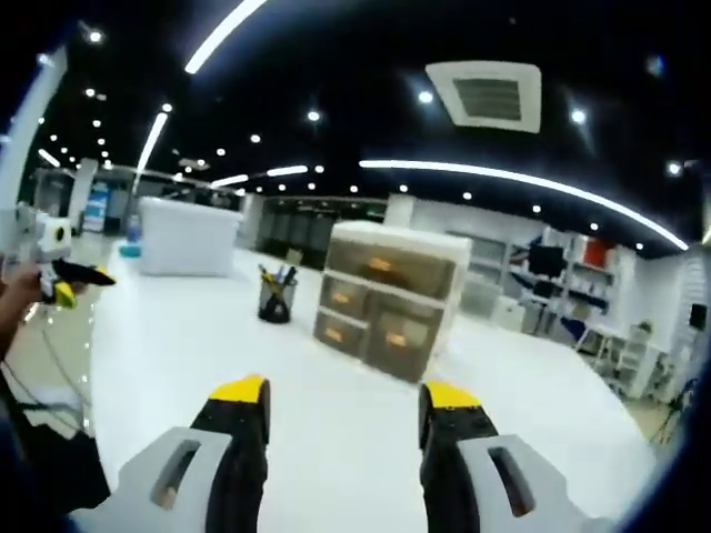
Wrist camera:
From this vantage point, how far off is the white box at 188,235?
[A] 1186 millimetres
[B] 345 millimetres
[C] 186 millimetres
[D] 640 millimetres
D

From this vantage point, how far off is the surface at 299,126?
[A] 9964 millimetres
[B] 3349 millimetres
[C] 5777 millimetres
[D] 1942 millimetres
B

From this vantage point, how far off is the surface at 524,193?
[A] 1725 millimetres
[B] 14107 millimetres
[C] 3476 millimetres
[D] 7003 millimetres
C

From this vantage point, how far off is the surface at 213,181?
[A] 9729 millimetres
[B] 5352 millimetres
B

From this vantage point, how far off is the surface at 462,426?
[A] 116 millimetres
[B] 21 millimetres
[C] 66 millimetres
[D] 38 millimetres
C

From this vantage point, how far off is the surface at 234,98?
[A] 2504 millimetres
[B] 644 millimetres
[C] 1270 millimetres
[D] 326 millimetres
A

